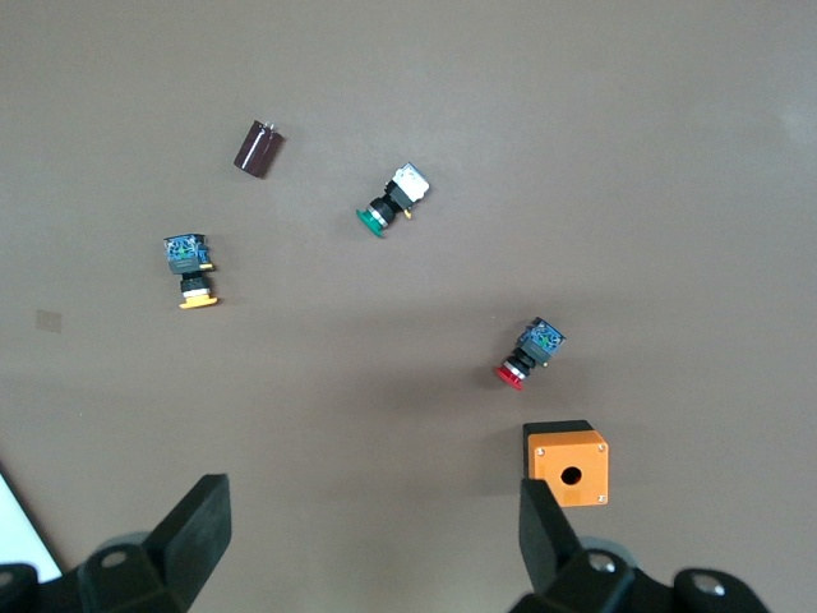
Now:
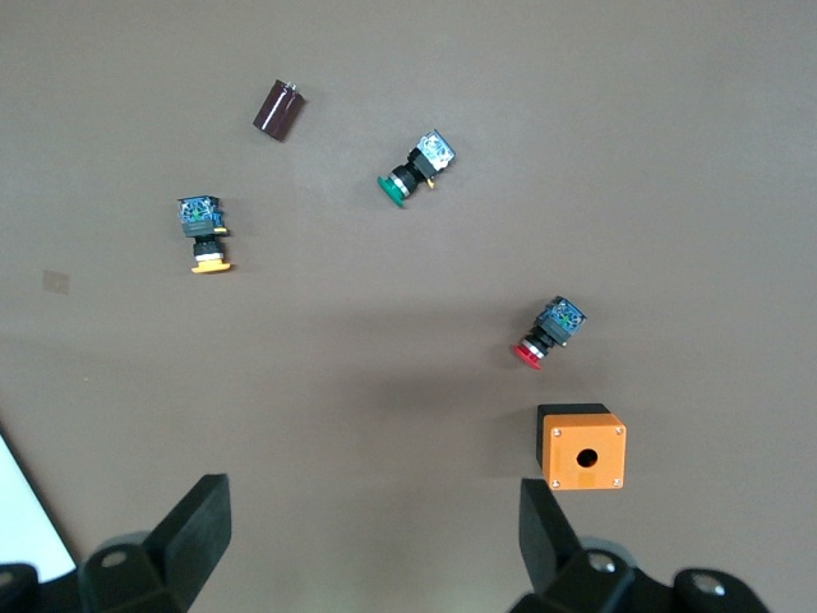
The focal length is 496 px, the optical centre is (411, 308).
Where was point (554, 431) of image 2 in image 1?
[538, 450]
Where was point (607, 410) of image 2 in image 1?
[590, 427]
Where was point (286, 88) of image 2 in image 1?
[264, 128]
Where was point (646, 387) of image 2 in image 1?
[628, 402]
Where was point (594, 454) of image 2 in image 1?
[578, 471]
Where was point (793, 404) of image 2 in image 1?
[773, 413]
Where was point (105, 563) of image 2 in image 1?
on the gripper
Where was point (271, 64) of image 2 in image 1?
[249, 105]
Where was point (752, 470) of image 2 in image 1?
[737, 480]
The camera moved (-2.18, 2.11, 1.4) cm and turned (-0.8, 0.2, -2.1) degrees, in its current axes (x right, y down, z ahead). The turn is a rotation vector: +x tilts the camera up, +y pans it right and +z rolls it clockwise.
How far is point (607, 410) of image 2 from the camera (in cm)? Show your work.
Same point in image 1: (590, 427)
Lens distortion: small
With the camera's turn undone = (590, 427) rotated by (0.8, -0.2, 2.1) degrees = (583, 426)
Parallax in x = 583 - 607 = -24 px
Pixels from centre = 583 - 411 = 172 px
Depth = (focal length * move right - pixels from centre * move ahead) / parallax = (496 * (-2.18) - 172 * 1.4) / (-24) = (-1081.28 - 240.8) / (-24) = -1322.08 / (-24) = 55.1 cm
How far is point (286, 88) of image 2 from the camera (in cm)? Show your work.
Same point in image 1: (264, 128)
Lens distortion: small
With the camera's turn undone = (264, 128) rotated by (0.8, -0.2, 2.1) degrees = (268, 115)
Parallax in y = 115 - 88 = 27 px
Pixels from centre = 115 - 308 = -193 px
Depth = (focal length * move down - pixels from centre * move ahead) / parallax = (496 * 2.11 - (-193) * 1.4) / 27 = (1046.56 - (-270.2)) / 27 = 1316.76 / 27 = 48.8 cm
